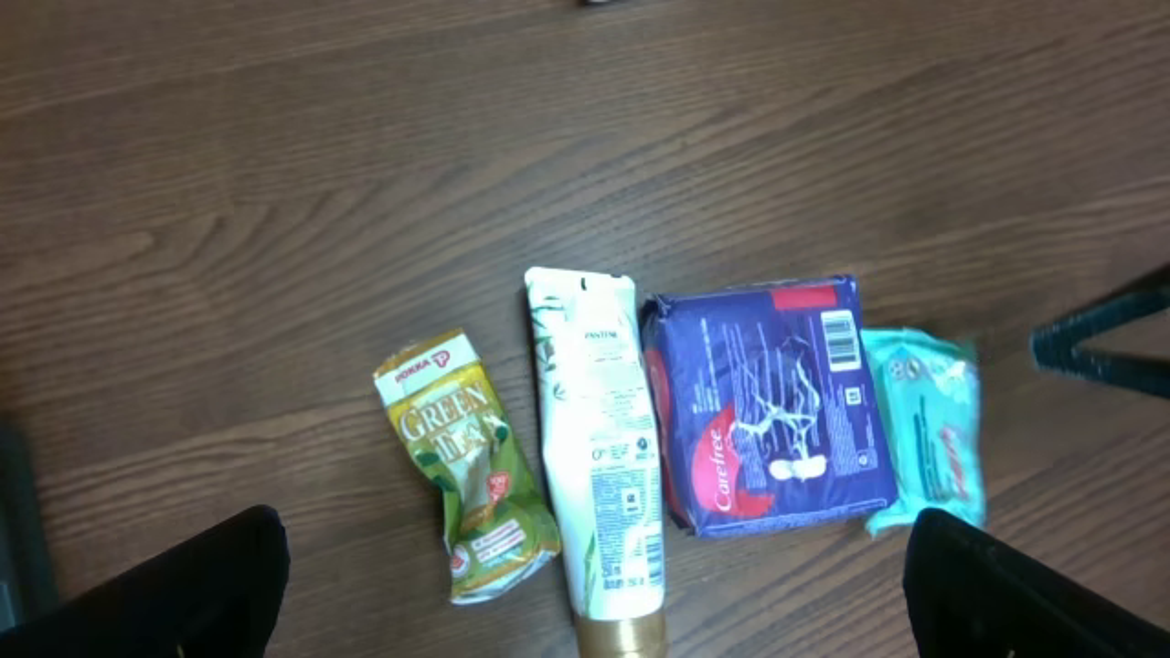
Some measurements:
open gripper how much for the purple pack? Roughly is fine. About 12cm
